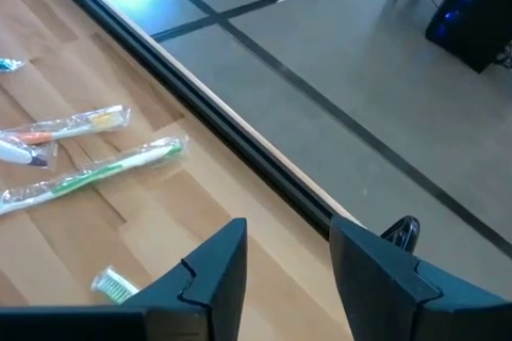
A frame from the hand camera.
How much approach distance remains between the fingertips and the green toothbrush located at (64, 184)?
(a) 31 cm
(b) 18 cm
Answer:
(b) 18 cm
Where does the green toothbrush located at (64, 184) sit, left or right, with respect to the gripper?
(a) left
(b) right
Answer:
(a) left
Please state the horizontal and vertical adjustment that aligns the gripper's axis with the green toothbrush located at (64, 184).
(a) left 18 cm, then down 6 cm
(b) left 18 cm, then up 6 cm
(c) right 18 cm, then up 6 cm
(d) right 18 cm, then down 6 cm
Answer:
(a) left 18 cm, then down 6 cm
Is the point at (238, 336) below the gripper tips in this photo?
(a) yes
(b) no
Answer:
(a) yes
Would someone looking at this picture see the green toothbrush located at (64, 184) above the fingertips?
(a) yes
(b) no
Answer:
(a) yes
